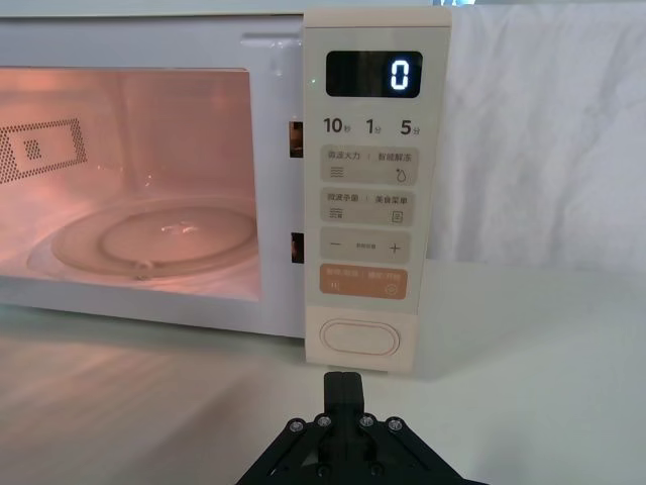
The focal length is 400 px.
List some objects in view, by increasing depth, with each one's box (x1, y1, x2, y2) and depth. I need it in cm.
white microwave oven: [0, 7, 450, 370]; 25.4 cm
glass turntable plate: [51, 199, 257, 279]; 42.9 cm

